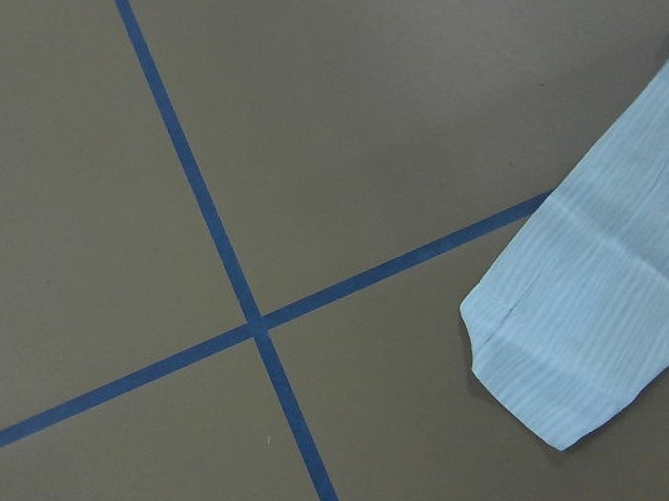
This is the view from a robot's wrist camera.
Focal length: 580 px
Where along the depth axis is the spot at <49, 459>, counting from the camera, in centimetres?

34.6 centimetres

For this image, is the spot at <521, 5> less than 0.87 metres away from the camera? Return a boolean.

true

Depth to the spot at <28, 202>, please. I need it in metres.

0.400 metres

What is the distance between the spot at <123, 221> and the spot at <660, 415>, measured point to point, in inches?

14.4 inches

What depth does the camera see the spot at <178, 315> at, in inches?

14.8 inches

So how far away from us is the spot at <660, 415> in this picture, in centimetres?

35.8 centimetres

